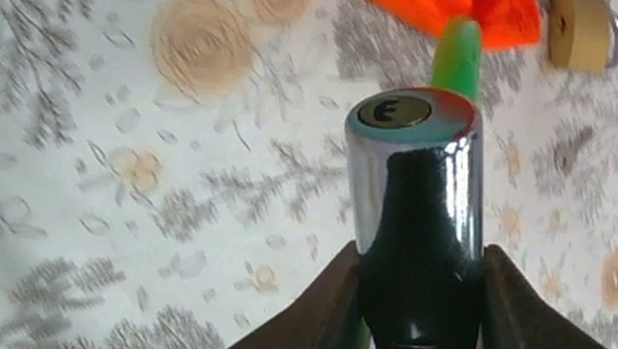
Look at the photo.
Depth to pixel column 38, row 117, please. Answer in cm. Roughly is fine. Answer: 24 cm
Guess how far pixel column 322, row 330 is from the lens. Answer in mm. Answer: 95 mm
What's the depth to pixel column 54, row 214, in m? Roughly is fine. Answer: 0.24 m
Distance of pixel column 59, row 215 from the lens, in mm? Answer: 240 mm
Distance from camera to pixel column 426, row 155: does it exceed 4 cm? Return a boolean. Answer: true
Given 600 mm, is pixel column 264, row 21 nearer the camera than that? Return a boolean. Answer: true
